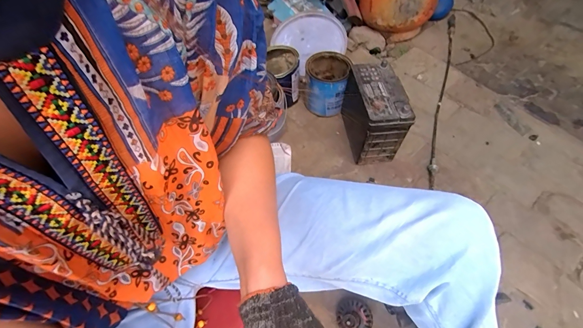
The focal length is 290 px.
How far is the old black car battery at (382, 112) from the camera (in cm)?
89.3
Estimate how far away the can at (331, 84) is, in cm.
101.1
